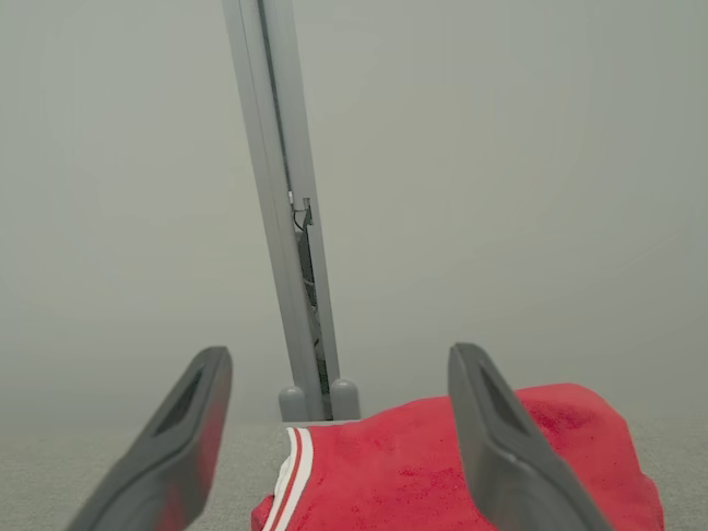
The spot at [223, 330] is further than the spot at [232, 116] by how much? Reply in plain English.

Seen from the camera, the spot at [223, 330] lies further off than the spot at [232, 116] by about 111 millimetres.

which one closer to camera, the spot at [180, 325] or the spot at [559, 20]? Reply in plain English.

In the depth comparison of the spot at [180, 325] and the spot at [559, 20], the closer one is the spot at [559, 20].

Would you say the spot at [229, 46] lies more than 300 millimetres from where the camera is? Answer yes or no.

yes

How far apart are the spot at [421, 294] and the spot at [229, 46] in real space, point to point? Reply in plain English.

Going straight from the spot at [421, 294] to the spot at [229, 46] covers 369 millimetres.

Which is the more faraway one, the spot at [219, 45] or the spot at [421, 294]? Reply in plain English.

When the spot at [219, 45] and the spot at [421, 294] are compared by camera distance, the farther is the spot at [421, 294].

